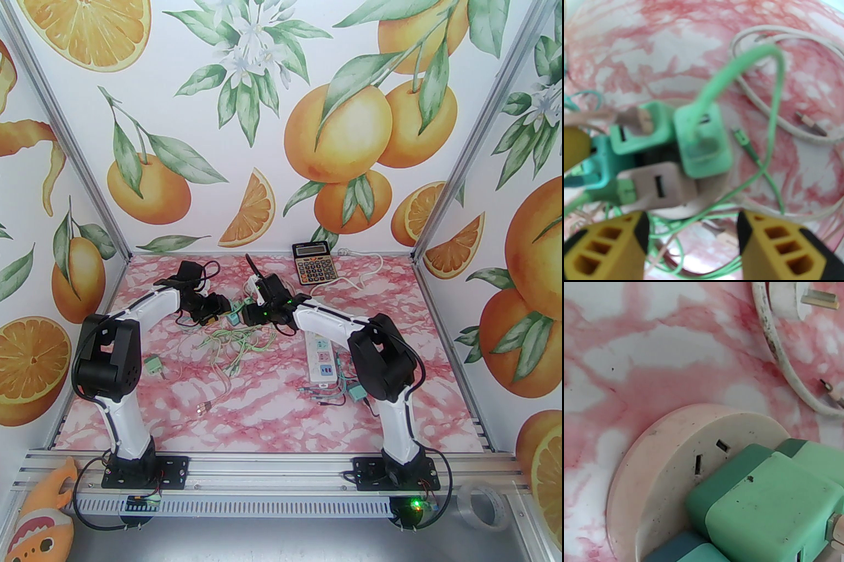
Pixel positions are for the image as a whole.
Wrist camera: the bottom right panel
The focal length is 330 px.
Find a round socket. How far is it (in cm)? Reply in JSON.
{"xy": [662, 472], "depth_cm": 11.8}
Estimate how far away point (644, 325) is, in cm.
12.9
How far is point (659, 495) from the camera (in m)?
0.120
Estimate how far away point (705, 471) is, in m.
0.126
